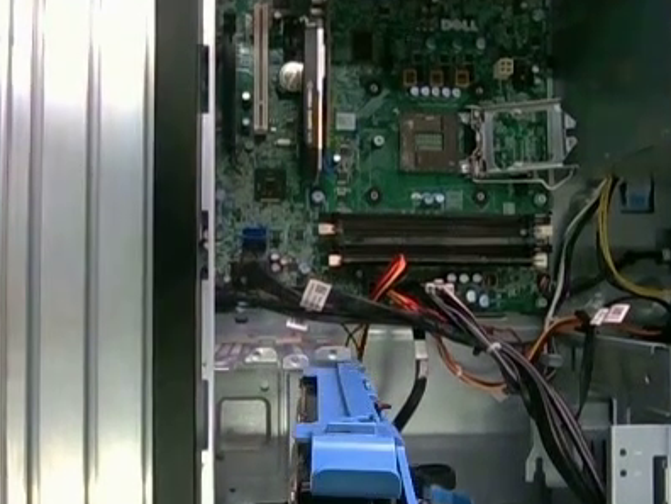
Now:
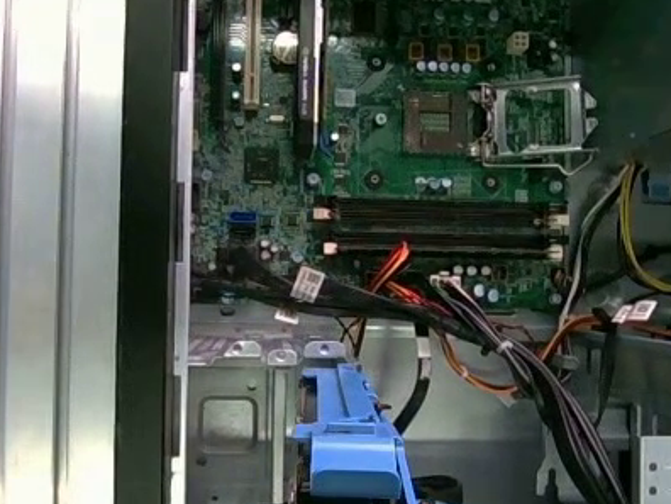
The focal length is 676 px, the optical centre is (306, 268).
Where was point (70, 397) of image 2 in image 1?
[98, 400]
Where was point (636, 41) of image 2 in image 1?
[608, 69]
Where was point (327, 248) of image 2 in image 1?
[332, 260]
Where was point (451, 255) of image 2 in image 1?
[445, 264]
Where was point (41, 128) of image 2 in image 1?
[68, 154]
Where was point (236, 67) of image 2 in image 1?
[246, 95]
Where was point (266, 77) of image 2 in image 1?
[273, 104]
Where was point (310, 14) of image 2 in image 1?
[314, 50]
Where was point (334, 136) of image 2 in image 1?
[336, 157]
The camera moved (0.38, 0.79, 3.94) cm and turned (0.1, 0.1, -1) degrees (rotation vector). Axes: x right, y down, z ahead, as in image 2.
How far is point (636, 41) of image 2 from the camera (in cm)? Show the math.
Match in image 1: (608, 69)
Lens distortion: small
With the camera's turn undone = (608, 69) rotated by (-0.1, -0.1, 1) degrees = (610, 76)
Parallax in y = 76 - 41 = 35 px
Pixels from centre = 76 - 268 = -192 px
Depth = (focal length * move down - pixels from centre * move ahead) / parallax = (676 * 0.79 - (-192) * 3.94) / 35 = (534.04 - (-756.48)) / 35 = 1290.52 / 35 = 36.9 cm
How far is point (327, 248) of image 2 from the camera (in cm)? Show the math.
Match in image 1: (332, 260)
Lens distortion: small
With the camera's turn undone = (332, 260) rotated by (-0.1, -0.1, 1) degrees = (331, 262)
Parallax in y = 262 - 248 = 14 px
Pixels from centre = 262 - 268 = -6 px
Depth = (focal length * move down - pixels from centre * move ahead) / parallax = (676 * 0.79 - (-6) * 3.94) / 14 = (534.04 - (-23.64)) / 14 = 557.68 / 14 = 39.8 cm
